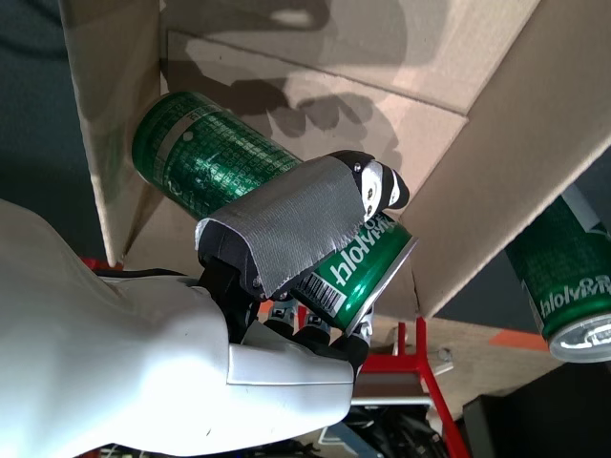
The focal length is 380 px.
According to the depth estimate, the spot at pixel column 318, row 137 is 24.7 cm from the camera.
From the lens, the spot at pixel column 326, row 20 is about 19.3 cm away.
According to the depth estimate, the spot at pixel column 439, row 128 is 23.9 cm from the camera.
